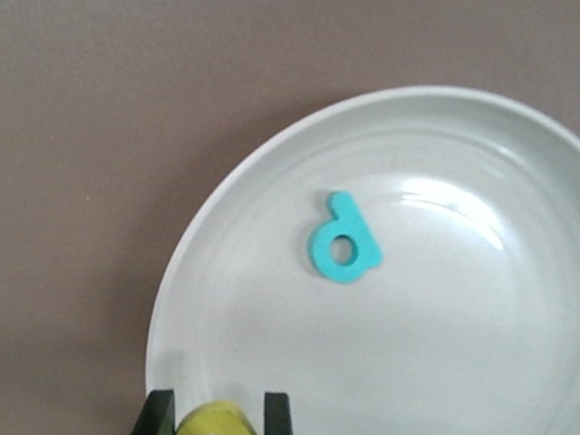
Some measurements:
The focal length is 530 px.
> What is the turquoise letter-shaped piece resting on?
A pale plate.
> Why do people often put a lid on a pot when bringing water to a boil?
A lid traps heat, so the water boils faster.
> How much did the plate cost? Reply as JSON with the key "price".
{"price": "can't tell from the photo"}
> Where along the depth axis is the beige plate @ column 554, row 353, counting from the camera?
Estimated at 22.6 centimeters.
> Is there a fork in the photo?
No, there is no fork in view.
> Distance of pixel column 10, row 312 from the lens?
Close to 18.7 centimeters.
